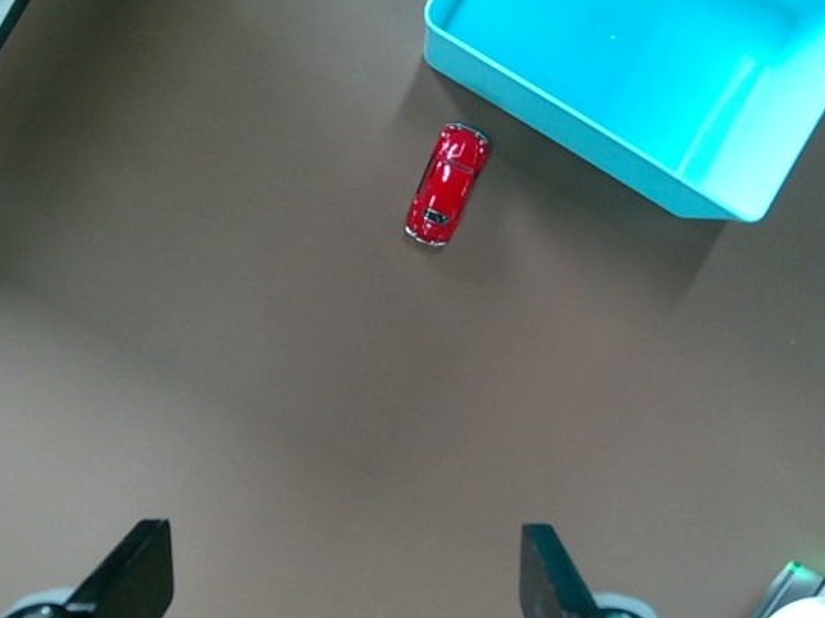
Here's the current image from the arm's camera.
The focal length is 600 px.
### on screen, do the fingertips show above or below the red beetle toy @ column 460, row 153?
below

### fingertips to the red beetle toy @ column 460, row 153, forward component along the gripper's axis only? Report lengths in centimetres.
approximately 39.2 cm

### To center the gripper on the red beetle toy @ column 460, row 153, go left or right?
right

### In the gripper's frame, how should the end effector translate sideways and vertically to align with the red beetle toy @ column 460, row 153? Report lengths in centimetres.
right 7.7 cm; up 16.6 cm

